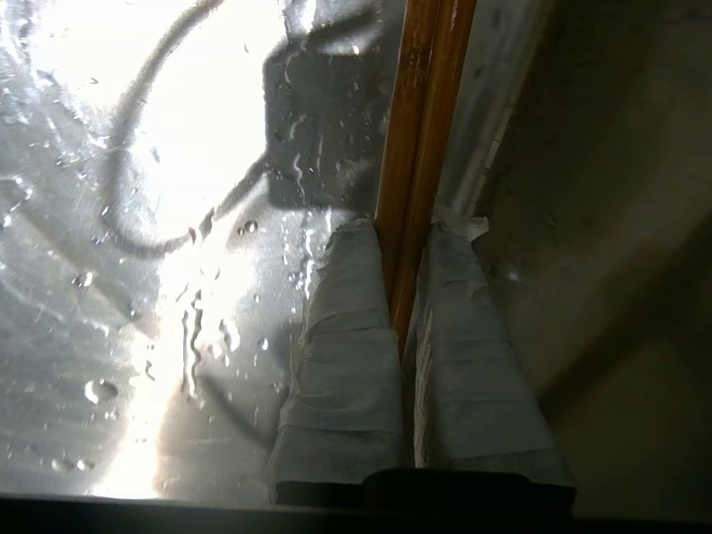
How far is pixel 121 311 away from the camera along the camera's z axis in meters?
0.21

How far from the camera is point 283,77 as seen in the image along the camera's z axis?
17.0 cm

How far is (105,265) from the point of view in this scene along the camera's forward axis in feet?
0.64

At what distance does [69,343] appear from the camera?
0.692 ft

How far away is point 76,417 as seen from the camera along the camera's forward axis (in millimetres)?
229

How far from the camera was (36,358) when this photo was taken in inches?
8.43

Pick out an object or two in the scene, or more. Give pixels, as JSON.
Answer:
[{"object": "chopsticks", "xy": [425, 111]}, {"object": "wet sink floor", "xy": [24, 297]}]

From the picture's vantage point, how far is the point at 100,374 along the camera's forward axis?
0.720 feet

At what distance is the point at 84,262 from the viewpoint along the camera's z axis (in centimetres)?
19.5
